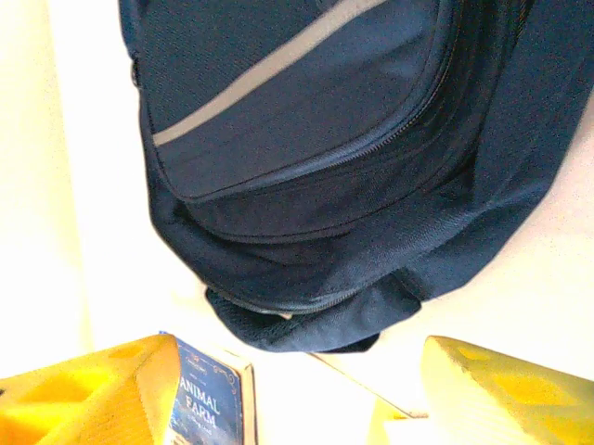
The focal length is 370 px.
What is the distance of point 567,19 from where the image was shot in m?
0.103

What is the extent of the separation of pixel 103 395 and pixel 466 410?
0.067m

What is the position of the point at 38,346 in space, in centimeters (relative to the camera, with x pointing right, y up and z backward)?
(-40.7, -19.6, -57.2)

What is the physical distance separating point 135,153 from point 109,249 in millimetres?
167

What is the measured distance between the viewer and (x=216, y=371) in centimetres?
33.7

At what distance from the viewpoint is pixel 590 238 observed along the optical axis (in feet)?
0.518

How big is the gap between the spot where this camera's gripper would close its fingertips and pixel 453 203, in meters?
0.075

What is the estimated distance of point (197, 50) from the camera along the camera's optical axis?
0.742 ft

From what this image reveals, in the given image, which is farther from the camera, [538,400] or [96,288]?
[96,288]

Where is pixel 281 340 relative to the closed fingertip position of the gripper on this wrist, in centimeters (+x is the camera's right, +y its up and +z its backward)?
(-0.9, -3.4, -11.5)

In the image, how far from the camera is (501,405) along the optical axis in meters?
0.060

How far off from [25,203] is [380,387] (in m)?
0.585

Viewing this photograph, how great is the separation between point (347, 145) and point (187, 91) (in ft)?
0.453

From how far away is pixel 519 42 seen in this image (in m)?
0.109

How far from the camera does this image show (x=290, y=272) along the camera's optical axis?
8.32 inches

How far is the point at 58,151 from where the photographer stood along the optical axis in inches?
23.04

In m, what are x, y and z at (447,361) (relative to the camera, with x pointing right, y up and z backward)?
(0.033, -0.030, -0.078)

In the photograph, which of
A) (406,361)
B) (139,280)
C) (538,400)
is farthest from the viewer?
(139,280)

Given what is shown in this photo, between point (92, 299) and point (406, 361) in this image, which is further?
point (92, 299)

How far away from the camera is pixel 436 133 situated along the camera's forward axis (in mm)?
137

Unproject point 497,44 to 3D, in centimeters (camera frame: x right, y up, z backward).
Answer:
(6.5, 5.8, -11.7)

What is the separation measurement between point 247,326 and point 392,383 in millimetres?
100

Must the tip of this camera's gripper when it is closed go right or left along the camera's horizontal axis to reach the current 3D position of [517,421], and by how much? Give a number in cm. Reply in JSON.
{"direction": "right", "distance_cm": 3.3}

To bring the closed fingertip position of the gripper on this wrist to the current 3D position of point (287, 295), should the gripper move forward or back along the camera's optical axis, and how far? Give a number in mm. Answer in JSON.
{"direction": "forward", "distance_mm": 87}

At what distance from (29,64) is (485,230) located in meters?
0.681

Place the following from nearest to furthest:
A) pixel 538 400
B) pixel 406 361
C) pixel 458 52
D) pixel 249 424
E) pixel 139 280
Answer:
pixel 538 400, pixel 458 52, pixel 406 361, pixel 249 424, pixel 139 280

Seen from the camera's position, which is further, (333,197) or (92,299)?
(92,299)
